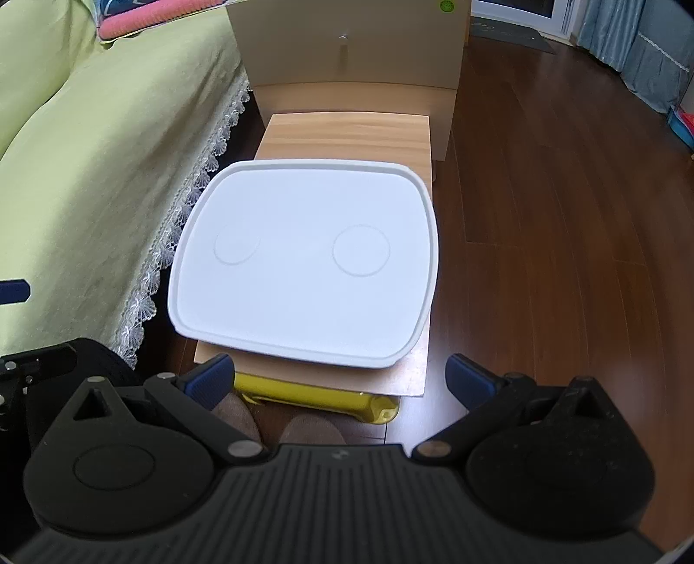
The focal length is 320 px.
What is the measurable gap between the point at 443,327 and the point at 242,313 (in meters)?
0.39

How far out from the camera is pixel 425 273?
0.961ft

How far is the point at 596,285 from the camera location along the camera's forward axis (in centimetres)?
55.4

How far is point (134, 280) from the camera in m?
0.44

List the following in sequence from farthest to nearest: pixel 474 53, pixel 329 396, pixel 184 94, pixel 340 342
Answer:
pixel 474 53 > pixel 184 94 > pixel 329 396 > pixel 340 342

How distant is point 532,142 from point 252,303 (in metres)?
0.91

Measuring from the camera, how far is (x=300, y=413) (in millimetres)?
508

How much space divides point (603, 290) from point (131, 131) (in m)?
0.97

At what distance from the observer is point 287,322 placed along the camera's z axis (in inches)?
11.55

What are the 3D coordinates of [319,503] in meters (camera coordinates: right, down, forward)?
(-0.003, 0.034, 0.040)

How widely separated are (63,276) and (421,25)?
615 mm

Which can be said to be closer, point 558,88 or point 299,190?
point 299,190

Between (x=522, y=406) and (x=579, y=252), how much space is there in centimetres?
74.2

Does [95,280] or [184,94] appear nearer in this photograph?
[95,280]

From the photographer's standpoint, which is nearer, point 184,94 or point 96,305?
point 96,305

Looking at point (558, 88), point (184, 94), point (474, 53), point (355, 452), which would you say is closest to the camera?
point (355, 452)

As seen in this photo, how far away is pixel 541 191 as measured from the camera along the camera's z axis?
685 mm

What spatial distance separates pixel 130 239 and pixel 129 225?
0.075ft

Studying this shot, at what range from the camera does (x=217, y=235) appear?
34.2cm

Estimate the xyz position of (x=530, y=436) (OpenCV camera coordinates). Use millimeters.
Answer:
(38, 33, 51)

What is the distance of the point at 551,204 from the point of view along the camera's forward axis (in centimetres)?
66.4

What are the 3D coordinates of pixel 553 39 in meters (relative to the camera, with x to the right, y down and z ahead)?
(1.288, -1.426, 1.208)

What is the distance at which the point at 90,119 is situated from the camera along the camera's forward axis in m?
0.36
